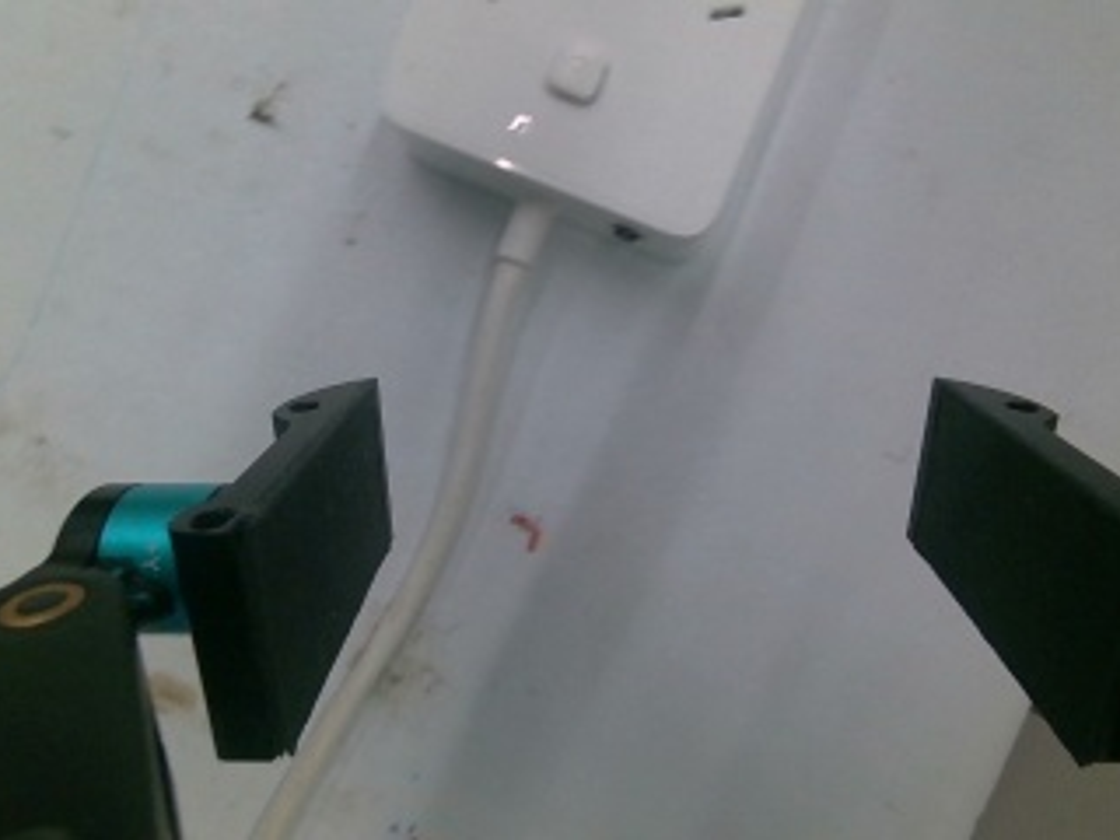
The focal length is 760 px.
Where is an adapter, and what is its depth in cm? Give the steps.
Location: (593, 103)
Opposite edges: (400, 126), (764, 126)
Size in pixels = 764 - 400 = 364 px
Physical size ≈ 8.5 cm
Depth = focal length · physical size / size in pixels = 760 · 8.5 / 364 = 17.7 cm
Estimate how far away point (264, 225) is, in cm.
20.8
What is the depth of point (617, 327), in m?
0.205
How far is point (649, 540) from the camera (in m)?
0.206
